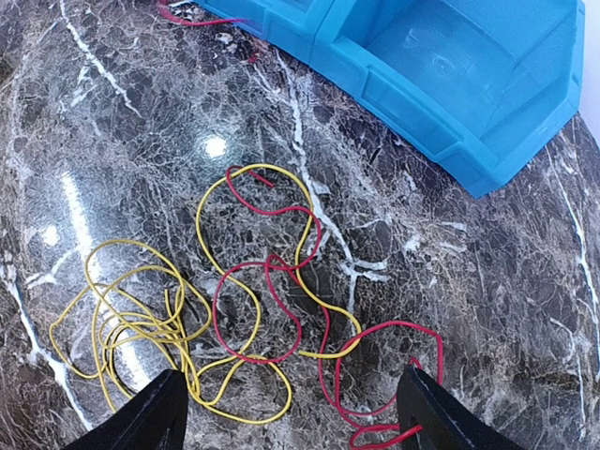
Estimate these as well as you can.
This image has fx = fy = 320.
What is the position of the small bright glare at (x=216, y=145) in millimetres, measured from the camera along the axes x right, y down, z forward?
[-52, -55, 215]
